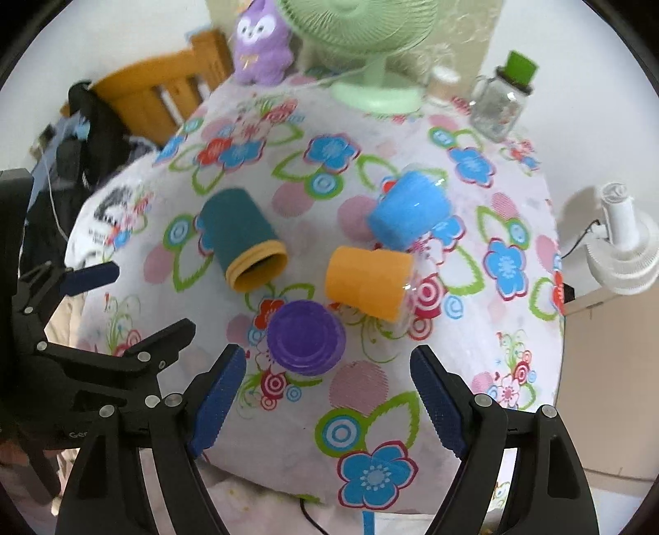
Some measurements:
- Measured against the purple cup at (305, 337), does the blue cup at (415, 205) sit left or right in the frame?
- right
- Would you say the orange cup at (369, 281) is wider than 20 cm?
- nope
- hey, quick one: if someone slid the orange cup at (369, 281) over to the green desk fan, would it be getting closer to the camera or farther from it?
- farther
